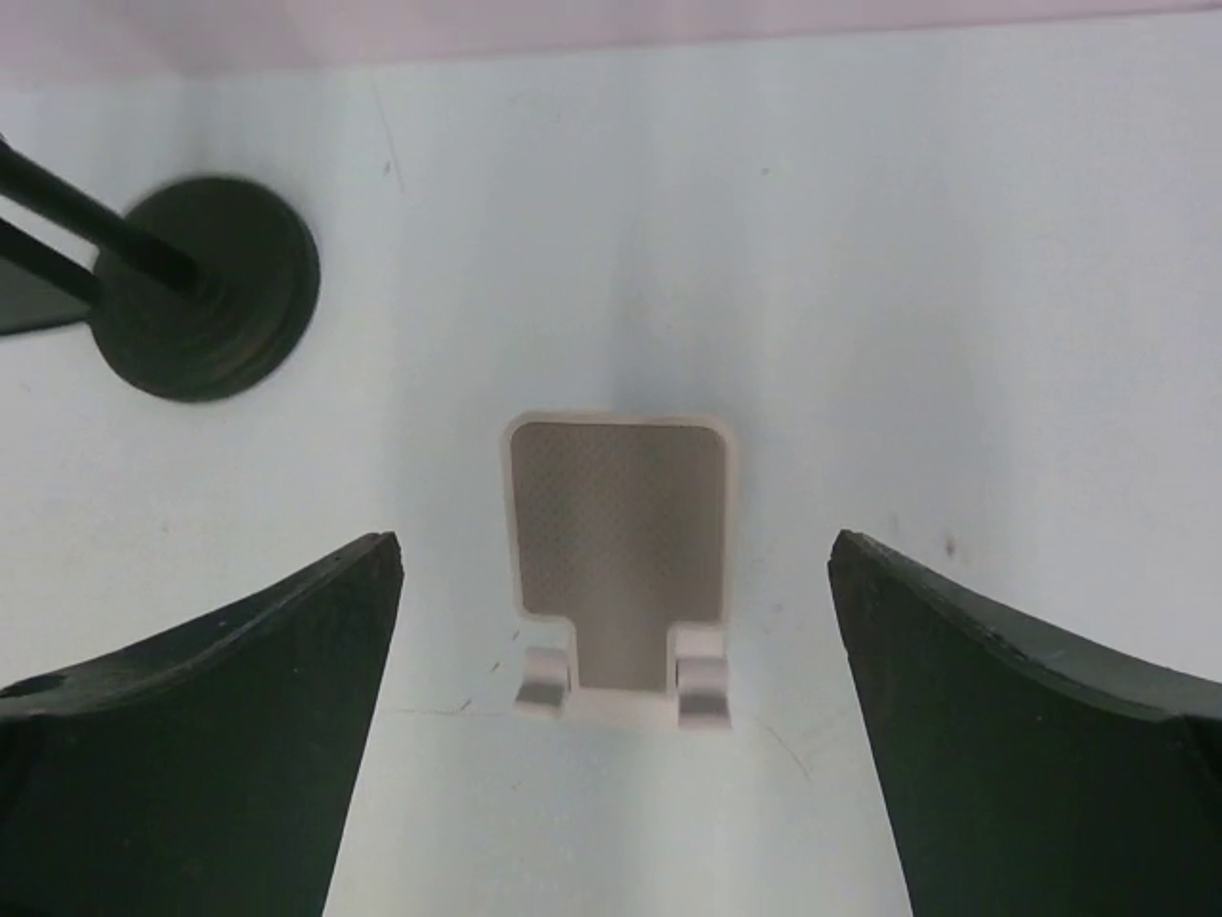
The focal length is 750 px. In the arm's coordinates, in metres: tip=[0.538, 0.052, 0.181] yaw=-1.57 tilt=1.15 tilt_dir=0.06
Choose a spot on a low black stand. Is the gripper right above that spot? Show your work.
Low black stand: pixel (197, 297)
Going straight down, the gripper lands at: (646, 583)
Error right in the picture ≈ -0.212 m
Error up in the picture ≈ 0.138 m
Picture right, in the arm's axes = (cos(yaw), sin(yaw)) = (cos(-1.57), sin(-1.57)) = (0.001, -1.000)
Picture up, in the arm's axes = (-sin(yaw), cos(yaw)) = (1.000, 0.001)
Move = error right · picture right + error up · picture up = -0.212 · (0.001, -1.000) + 0.138 · (1.000, 0.001) = (0.138, 0.212) m
Goal = tip + move = (0.538, 0.052) + (0.138, 0.212) = (0.676, 0.264) m
Length of the move = √(0.138² + 0.212²) = 0.253 m
Lined up (within 0.02 m)? 0.253 ≥ 0.02, so no
